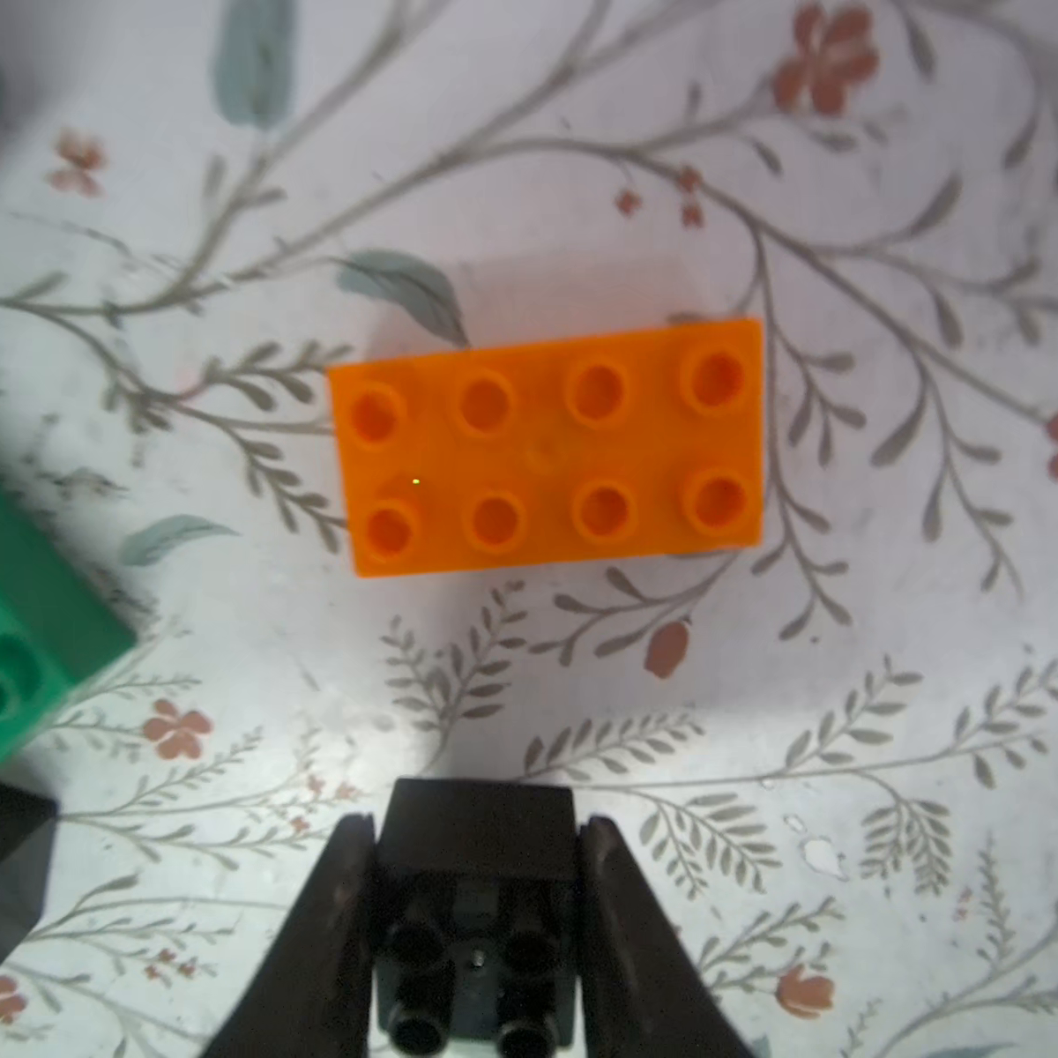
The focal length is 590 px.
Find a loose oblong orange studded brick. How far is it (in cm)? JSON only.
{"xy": [547, 450], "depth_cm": 8.7}
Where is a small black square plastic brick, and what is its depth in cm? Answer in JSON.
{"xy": [474, 881], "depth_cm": 8.3}
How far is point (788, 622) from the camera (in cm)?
11.4
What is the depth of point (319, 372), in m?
0.109
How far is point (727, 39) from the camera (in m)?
0.093
